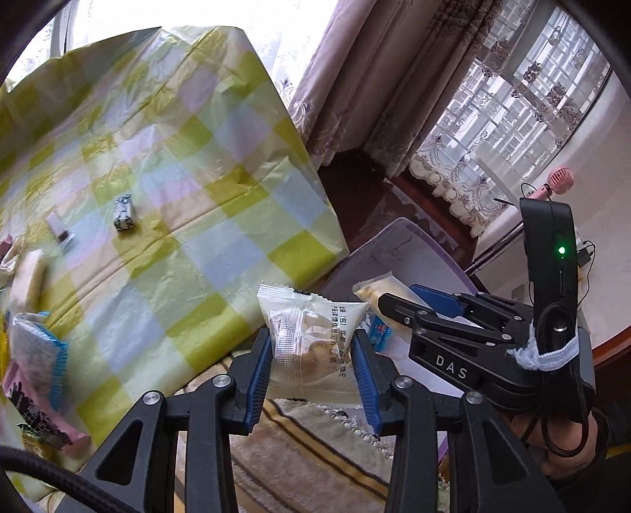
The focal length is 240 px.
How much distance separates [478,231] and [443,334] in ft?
5.441

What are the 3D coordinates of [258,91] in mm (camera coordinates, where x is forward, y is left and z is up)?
(222, 61, 209)

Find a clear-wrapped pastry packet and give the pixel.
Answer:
(308, 336)

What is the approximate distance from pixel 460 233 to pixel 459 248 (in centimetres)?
11.4

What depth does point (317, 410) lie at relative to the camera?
0.149m

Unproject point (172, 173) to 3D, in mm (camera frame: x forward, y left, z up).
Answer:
(231, 159, 113)

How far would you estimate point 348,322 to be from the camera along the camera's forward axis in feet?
0.378

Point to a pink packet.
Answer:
[43,414]

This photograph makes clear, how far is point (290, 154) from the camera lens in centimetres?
24.6

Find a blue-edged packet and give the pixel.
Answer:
(40,351)

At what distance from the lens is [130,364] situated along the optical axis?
0.447 feet

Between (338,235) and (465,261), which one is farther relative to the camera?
(465,261)

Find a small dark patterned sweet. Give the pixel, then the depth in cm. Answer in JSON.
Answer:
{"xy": [124, 213], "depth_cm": 17.7}

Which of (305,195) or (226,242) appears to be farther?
(305,195)

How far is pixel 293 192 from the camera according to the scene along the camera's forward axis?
9.98 inches

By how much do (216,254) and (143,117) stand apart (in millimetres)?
272

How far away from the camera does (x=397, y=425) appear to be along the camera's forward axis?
6.1 centimetres

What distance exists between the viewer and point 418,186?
1561mm

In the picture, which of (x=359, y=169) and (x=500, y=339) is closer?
(x=500, y=339)

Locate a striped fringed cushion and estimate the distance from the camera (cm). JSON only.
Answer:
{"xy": [316, 446], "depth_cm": 11.6}

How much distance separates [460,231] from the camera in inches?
58.67

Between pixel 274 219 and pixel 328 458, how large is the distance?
0.709ft

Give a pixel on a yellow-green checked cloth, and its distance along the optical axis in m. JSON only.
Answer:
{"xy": [178, 197], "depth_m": 0.219}
